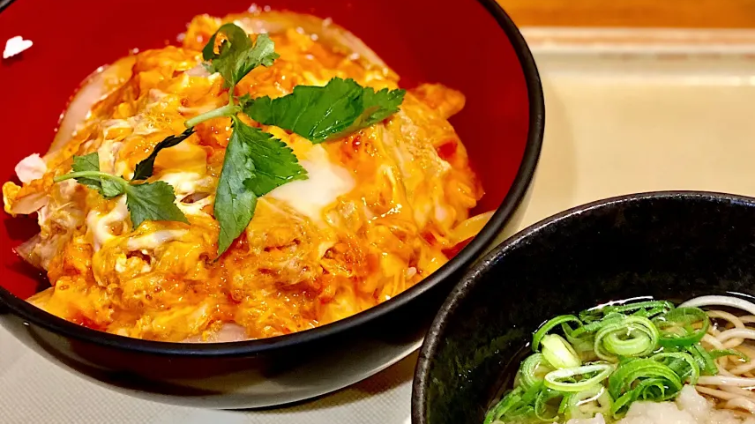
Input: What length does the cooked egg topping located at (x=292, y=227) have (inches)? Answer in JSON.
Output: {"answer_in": 4.8}
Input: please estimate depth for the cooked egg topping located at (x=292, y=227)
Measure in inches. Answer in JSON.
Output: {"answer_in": 12.7}
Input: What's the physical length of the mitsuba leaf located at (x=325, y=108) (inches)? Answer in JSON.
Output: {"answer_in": 1.6}
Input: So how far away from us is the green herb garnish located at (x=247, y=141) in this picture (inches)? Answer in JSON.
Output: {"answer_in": 12.7}
